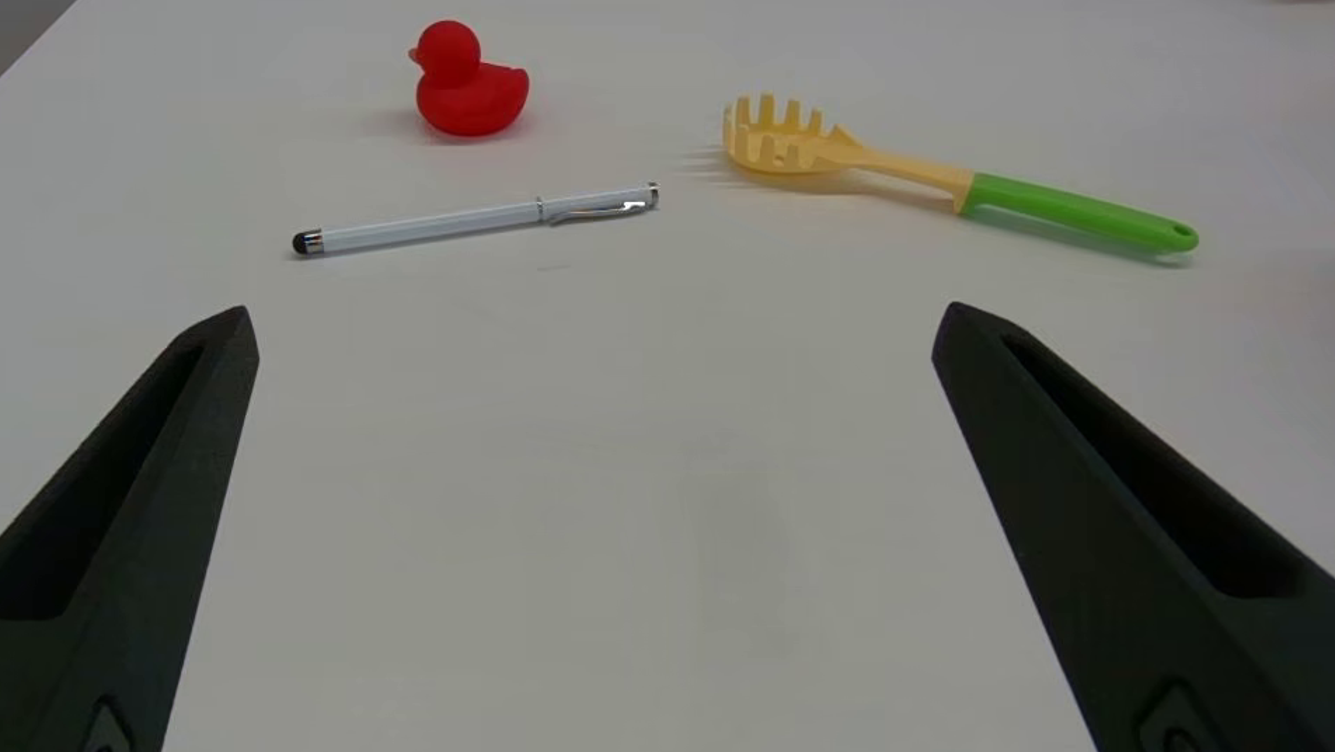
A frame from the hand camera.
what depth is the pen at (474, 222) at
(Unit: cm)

34.2 cm

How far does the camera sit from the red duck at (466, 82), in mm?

391 mm

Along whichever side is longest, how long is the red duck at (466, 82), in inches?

2.1 in

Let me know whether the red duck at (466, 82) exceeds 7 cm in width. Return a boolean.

False

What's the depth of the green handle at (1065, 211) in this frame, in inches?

12.9 in

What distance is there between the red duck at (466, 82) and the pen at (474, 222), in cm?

8.5 cm

